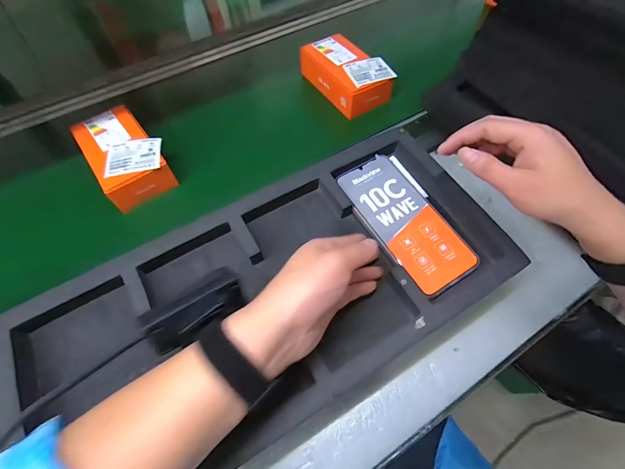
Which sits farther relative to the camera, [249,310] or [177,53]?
[177,53]

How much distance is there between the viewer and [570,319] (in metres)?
0.59

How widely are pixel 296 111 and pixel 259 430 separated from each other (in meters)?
0.71

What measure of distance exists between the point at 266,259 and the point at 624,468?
1.16 meters

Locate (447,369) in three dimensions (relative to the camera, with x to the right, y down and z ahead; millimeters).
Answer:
(169, 169, 393)

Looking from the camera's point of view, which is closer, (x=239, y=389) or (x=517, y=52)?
(x=239, y=389)

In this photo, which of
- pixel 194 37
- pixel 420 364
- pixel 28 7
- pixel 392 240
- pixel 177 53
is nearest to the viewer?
pixel 392 240

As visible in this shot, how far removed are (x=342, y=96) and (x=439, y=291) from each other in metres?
0.43

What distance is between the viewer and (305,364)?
0.907ft

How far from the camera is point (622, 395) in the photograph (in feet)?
1.82

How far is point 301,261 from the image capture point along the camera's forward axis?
9.07 inches

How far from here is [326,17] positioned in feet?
2.39

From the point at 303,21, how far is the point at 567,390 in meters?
0.98

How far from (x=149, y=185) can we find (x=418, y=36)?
22.83 inches

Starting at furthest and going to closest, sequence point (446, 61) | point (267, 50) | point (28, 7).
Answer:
1. point (28, 7)
2. point (267, 50)
3. point (446, 61)

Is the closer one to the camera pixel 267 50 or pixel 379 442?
pixel 379 442

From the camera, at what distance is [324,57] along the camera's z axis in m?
0.62

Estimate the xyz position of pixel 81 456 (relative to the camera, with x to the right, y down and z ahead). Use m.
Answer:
(-0.117, 0.112, 0.158)

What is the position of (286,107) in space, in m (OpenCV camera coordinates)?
(-0.066, -0.321, 0.789)

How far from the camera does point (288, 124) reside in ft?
2.63

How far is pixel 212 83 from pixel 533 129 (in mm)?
715

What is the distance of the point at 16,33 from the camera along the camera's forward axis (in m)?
1.06

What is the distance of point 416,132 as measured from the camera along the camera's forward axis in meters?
0.62
